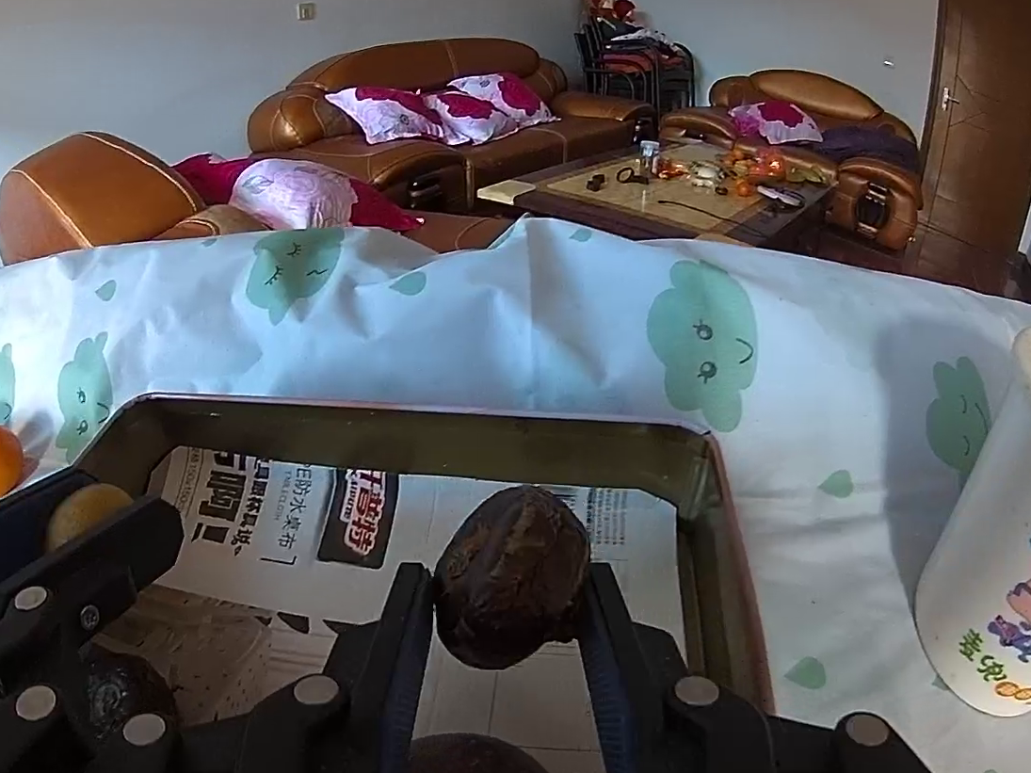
breadth of the dark brown wrinkled fruit seen at column 510, row 591: 3.0 cm
